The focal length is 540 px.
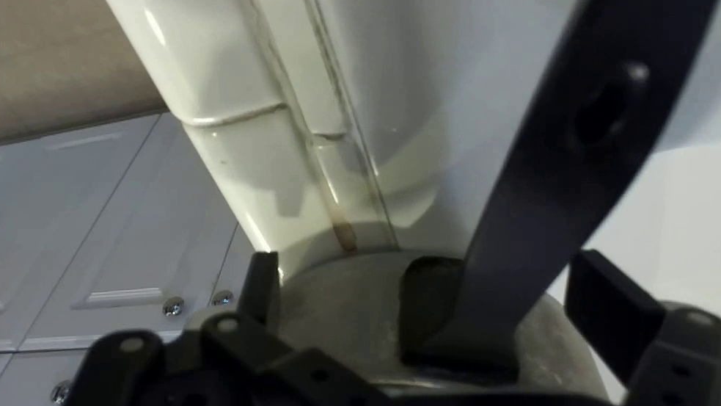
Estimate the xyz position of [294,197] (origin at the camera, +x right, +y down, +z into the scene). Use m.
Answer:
(-0.023, -0.002, 0.183)

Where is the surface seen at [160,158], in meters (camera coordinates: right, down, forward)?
(-0.401, -0.088, 1.052)

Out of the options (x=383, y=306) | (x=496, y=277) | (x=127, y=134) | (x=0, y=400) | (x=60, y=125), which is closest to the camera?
(x=496, y=277)

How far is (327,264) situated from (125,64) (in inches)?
49.49

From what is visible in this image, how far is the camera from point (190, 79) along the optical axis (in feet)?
0.499

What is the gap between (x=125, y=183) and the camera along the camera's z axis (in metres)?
1.018

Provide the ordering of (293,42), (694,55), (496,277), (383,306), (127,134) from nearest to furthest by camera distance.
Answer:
(694,55) < (496,277) < (293,42) < (383,306) < (127,134)

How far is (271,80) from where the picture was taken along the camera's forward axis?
15.1 centimetres

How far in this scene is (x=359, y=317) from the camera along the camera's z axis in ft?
0.560

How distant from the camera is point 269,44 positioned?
0.475 ft

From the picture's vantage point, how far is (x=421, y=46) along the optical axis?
142mm

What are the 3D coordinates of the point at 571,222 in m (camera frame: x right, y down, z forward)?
(0.039, 0.004, 0.103)

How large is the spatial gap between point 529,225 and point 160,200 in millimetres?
917

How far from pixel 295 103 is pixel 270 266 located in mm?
49

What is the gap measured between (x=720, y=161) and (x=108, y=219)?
3.087 ft

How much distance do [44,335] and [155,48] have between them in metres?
0.768

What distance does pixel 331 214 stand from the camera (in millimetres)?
189

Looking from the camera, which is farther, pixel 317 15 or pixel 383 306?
pixel 383 306

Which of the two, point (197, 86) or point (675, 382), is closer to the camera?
point (675, 382)

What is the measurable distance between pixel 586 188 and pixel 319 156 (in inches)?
3.57

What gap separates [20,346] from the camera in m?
0.750

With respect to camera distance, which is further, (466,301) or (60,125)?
(60,125)

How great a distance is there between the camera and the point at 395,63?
144mm
